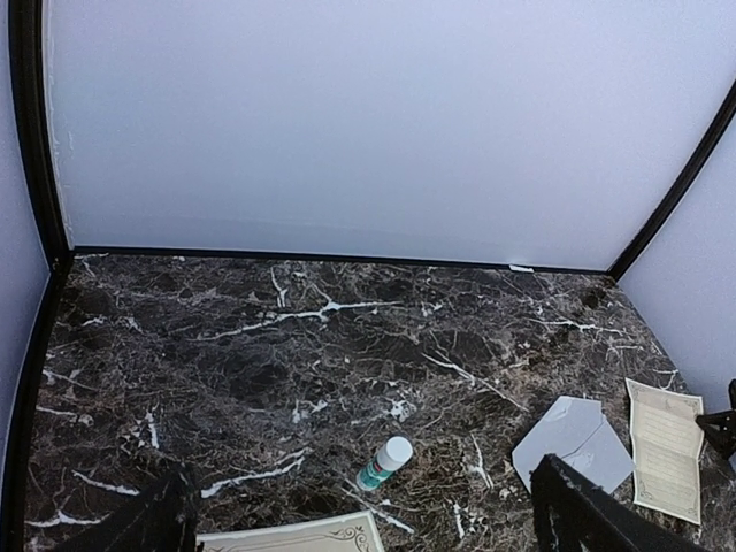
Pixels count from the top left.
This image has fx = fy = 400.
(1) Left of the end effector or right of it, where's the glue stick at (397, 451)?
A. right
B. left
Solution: A
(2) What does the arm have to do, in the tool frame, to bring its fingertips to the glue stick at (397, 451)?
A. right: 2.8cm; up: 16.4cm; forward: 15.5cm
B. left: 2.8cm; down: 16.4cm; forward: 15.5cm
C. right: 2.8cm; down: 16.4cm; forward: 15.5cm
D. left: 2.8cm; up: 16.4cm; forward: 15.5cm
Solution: C
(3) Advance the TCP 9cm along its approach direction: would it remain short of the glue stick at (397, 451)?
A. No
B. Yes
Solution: B
